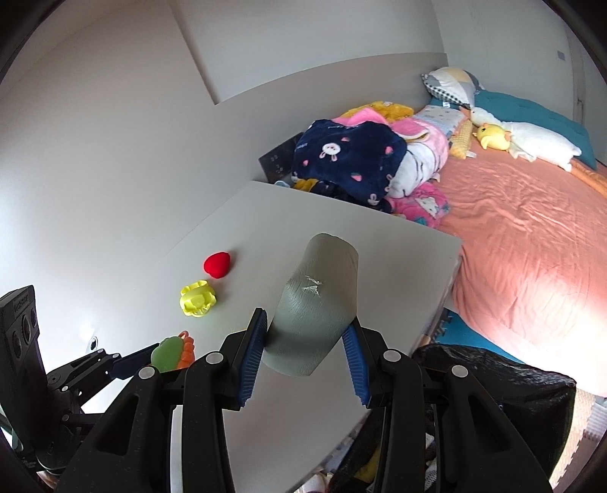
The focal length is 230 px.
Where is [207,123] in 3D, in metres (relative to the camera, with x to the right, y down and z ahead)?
(-0.211, -0.286, 0.413)

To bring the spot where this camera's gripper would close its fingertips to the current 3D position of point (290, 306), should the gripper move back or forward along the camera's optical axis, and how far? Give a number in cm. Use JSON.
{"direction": "back", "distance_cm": 3.3}

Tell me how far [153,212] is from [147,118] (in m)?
0.199

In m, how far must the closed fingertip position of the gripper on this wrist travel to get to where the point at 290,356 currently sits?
0.030

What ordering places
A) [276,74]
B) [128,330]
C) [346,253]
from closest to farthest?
1. [346,253]
2. [128,330]
3. [276,74]

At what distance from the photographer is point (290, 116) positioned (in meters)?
0.557

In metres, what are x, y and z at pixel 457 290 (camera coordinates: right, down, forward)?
(0.512, 0.118, 0.653)

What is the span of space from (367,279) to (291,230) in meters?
0.155

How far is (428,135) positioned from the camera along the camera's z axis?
62.6 centimetres

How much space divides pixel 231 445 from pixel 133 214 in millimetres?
439

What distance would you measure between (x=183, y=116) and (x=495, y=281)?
0.908m

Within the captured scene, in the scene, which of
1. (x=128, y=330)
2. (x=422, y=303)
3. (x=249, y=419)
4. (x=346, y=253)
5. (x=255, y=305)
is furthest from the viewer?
(x=128, y=330)

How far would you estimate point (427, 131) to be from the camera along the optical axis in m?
0.600

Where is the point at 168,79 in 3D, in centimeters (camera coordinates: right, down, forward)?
(-27.2, -35.0, 30.1)

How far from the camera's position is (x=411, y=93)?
1001 millimetres

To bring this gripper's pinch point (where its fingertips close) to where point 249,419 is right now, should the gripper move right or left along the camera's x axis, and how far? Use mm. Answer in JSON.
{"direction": "left", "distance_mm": 59}

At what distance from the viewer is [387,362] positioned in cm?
7.1

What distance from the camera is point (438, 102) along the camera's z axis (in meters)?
1.145

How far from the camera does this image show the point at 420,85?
3.487 feet

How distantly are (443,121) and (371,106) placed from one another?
59.0 centimetres

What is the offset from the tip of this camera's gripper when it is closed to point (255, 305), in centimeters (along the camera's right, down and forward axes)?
(-6.5, 2.9, 16.3)

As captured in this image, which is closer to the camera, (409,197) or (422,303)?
(422,303)

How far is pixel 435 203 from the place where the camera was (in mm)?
558

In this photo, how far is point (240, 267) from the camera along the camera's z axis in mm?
349

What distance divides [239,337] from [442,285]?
0.232m

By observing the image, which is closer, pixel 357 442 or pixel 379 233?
pixel 357 442

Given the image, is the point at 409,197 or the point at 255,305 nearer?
the point at 255,305
